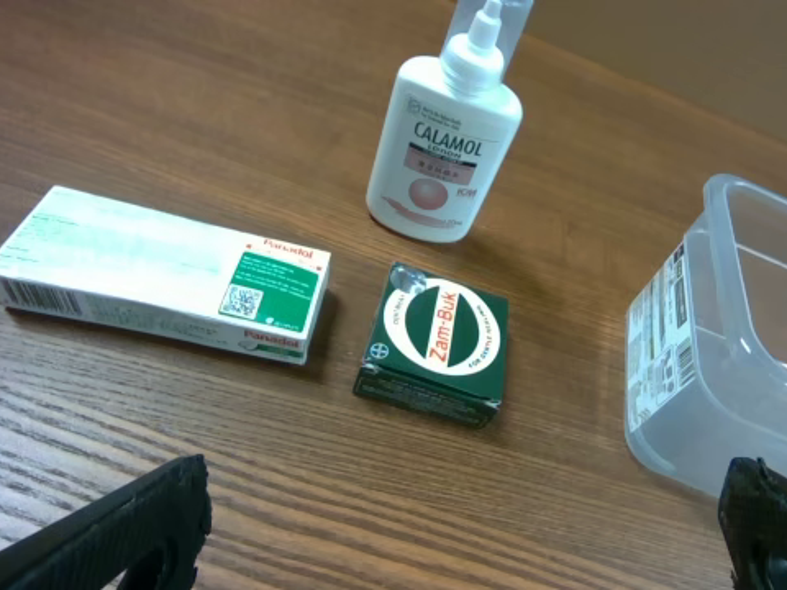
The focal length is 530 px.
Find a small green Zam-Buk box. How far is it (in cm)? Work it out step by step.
Pixel: (436, 353)
Endpoints: (374, 327), (504, 366)
Size in pixels = √((504 - 374)² + (366 - 327)²) = 136 px
Physical size ≈ 6.0 cm
Depth = focal length × physical size / size in pixels = 530 × 6.0 / 136 = 23.4 cm
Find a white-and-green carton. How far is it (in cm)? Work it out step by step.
Pixel: (104, 261)
Endpoints: (143, 332), (167, 213)
Size in pixels = √((167 - 143)² + (332 - 213)²) = 121 px
Physical size ≈ 5.2 cm
Depth = focal length × physical size / size in pixels = 530 × 5.2 / 121 = 22.8 cm
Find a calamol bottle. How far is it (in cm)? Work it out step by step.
Pixel: (454, 112)
Endpoints: (390, 100), (513, 135)
Size in pixels = √((513 - 390)² + (135 - 100)²) = 128 px
Physical size ≈ 6.1 cm
Depth = focal length × physical size / size in pixels = 530 × 6.1 / 128 = 25.3 cm
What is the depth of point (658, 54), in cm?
55.1
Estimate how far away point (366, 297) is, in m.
0.27
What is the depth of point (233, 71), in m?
0.35
